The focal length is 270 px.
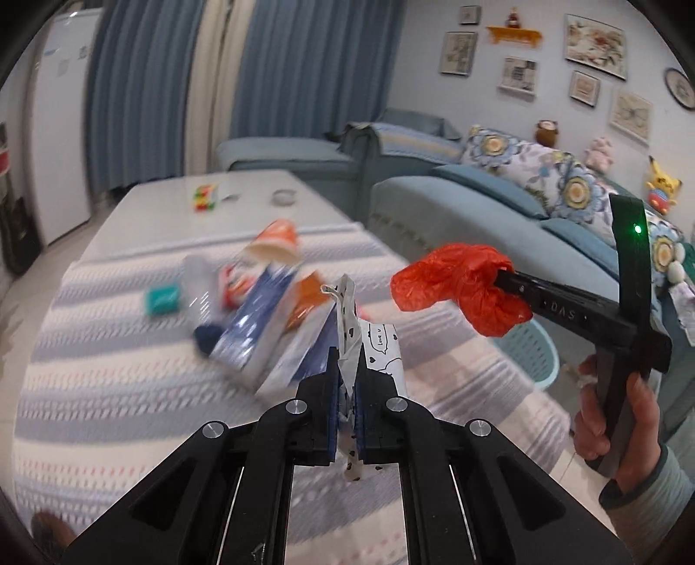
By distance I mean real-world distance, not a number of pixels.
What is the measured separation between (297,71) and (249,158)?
1.341 metres

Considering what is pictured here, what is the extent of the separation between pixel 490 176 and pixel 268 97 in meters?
1.795

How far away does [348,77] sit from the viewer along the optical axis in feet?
6.181

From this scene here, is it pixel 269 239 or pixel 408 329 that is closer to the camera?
pixel 408 329

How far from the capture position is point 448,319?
395 millimetres

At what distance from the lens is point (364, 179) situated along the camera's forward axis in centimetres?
137.9

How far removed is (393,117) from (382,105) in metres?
0.333

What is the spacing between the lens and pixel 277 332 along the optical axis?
0.918 feet

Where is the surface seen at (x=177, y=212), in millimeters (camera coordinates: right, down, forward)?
(-462, -204, 598)

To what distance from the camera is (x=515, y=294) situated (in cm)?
20.0

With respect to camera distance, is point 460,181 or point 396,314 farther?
point 460,181

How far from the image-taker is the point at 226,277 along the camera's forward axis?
320 millimetres

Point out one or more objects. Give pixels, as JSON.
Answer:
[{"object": "striped tablecloth", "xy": [109, 391]}, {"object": "clear bottle", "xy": [200, 278]}]

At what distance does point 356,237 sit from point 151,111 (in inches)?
80.85

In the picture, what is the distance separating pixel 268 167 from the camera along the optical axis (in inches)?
44.84

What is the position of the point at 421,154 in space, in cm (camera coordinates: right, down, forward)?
(39.4, -71.2, 127.7)

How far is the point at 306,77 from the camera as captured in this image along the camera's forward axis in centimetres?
175.2

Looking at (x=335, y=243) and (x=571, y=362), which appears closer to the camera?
(x=335, y=243)
